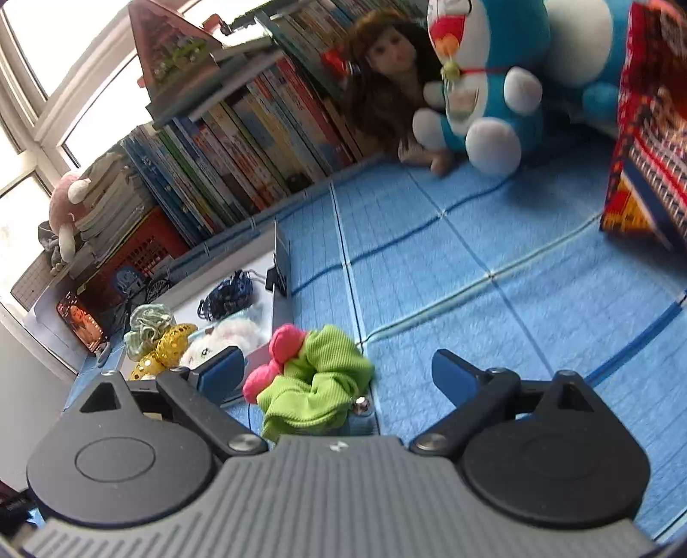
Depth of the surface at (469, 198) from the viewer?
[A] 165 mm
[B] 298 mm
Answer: [B]
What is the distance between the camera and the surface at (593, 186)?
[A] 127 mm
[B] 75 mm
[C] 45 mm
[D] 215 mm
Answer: [D]
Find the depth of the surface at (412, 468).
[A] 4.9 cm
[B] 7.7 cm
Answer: [A]
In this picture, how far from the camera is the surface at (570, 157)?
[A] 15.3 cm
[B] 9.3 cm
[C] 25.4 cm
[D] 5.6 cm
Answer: [C]
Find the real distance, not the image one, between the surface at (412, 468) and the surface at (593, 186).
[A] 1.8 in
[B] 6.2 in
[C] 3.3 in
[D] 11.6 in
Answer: [D]
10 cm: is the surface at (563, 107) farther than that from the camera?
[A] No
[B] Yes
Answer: [B]
